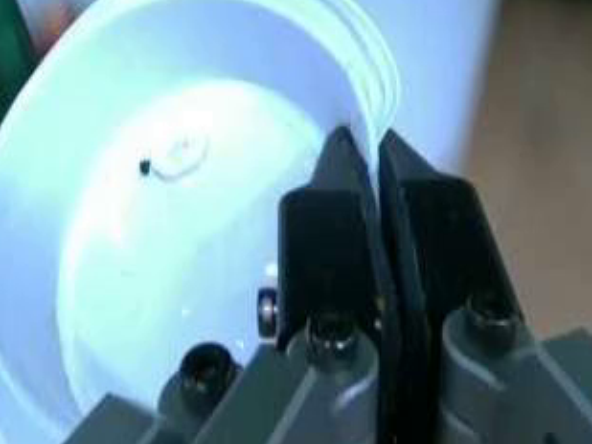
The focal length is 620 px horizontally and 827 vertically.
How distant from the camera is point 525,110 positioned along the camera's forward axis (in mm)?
756

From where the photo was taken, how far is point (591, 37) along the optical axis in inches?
33.89

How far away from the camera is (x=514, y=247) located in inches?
24.53

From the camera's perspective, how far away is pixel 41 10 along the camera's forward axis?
28.61 inches

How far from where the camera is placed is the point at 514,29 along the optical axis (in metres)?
0.87

